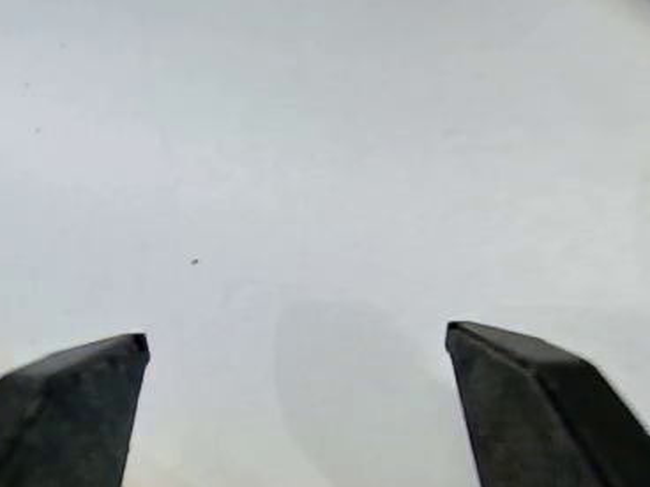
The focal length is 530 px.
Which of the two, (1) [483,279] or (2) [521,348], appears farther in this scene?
(1) [483,279]

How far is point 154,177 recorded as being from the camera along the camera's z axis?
174 mm

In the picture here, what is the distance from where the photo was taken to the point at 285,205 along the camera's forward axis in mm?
154

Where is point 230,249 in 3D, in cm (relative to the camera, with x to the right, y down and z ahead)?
(-2.7, 0.2, 15.3)

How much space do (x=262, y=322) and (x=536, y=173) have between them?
0.245 feet

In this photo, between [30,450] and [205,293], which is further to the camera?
[205,293]

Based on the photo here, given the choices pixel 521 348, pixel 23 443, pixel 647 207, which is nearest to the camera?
pixel 23 443

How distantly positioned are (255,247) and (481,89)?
0.071 meters

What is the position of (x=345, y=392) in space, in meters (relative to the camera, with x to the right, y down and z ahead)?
(0.005, 0.036, 0.126)

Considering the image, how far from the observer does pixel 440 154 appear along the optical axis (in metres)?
0.145

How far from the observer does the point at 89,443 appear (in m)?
0.071

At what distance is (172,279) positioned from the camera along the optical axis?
0.155 m

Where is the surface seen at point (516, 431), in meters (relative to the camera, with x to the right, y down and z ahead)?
(0.026, 0.026, 0.073)

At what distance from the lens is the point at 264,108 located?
0.561 feet

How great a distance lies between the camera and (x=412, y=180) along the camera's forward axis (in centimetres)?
14.5

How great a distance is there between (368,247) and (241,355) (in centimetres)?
4.4

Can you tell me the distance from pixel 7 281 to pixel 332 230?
0.387ft

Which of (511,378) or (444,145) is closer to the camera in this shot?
(511,378)

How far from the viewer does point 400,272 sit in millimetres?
135

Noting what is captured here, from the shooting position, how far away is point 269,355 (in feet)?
0.444

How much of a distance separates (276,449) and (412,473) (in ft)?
0.107

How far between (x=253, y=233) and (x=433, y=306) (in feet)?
0.181

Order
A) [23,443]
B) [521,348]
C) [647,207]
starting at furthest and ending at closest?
[647,207], [521,348], [23,443]
